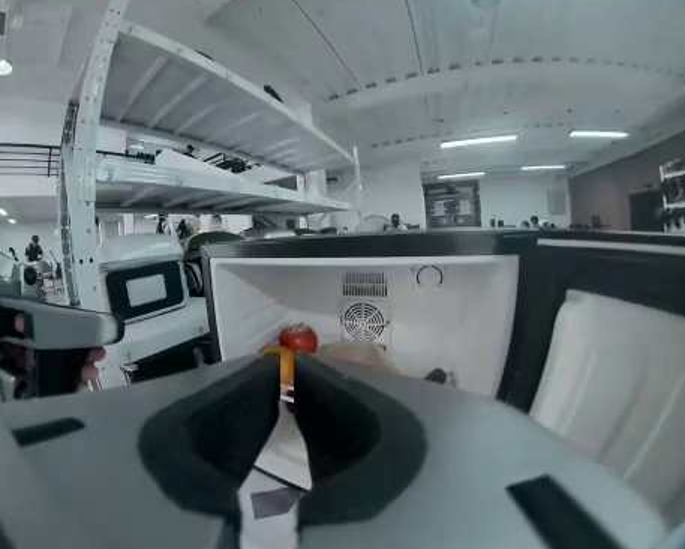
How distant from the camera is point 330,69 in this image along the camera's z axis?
1.777 metres

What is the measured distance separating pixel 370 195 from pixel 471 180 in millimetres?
2193

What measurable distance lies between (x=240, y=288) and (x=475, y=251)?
336 mm

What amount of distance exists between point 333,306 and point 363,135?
3.977 meters

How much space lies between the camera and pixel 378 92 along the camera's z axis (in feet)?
7.133

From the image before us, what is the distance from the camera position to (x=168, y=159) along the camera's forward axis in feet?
11.015

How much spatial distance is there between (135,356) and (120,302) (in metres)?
0.179

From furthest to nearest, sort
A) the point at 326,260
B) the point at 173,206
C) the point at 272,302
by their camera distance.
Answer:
the point at 173,206
the point at 272,302
the point at 326,260

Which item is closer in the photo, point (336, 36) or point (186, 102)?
point (186, 102)

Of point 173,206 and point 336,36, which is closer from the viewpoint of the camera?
point 173,206

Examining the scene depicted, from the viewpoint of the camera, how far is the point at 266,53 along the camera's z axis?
1358mm

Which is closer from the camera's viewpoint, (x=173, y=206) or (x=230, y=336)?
(x=230, y=336)

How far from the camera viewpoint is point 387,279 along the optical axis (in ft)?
1.450

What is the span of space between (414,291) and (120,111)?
1271 millimetres

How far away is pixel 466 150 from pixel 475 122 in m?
1.004

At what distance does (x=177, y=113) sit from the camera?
26.81 inches

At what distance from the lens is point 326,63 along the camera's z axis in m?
1.669

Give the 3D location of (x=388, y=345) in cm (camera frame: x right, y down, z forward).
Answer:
(9.5, 14.3, 46.3)

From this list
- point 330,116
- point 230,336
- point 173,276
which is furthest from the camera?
point 330,116

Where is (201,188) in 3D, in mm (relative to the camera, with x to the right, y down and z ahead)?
(-392, -241, 525)

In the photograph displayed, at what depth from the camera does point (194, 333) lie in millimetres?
535

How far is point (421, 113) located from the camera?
2.841 metres

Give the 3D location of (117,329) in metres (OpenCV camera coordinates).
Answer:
(-0.171, 0.051, 0.123)
